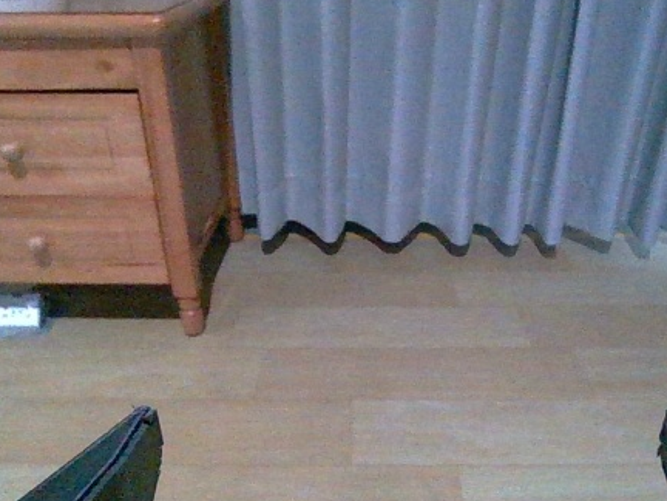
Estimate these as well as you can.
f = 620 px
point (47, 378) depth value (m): 0.958
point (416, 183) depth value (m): 1.168
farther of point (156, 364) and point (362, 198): point (362, 198)
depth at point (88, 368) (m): 0.976
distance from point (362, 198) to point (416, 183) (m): 0.111
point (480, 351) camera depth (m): 0.998
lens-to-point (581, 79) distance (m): 0.988
